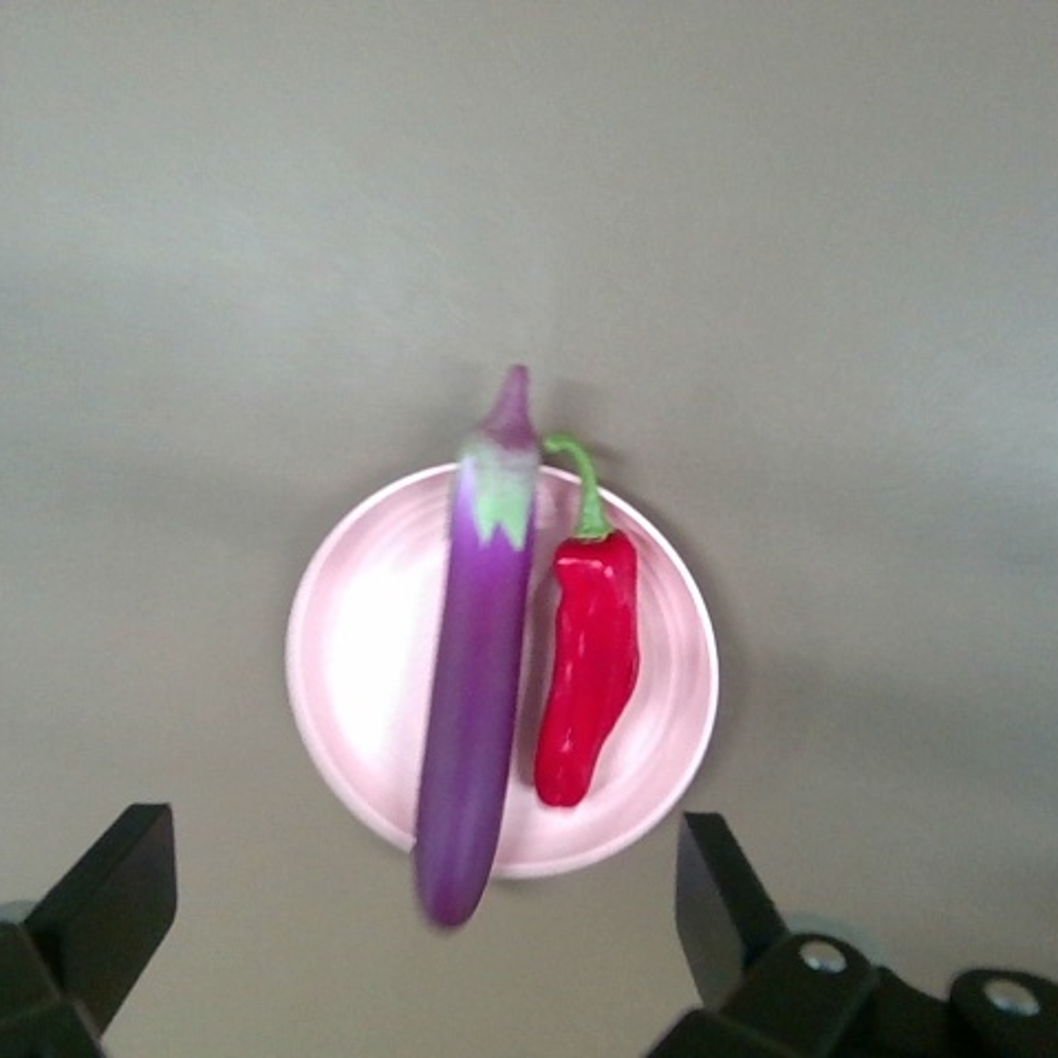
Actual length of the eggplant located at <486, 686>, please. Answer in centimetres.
24.9 cm
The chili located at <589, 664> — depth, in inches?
14.5 in
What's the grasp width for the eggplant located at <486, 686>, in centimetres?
3.5 cm
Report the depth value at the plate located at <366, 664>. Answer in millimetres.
420 mm
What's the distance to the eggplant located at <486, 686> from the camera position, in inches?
14.2 in
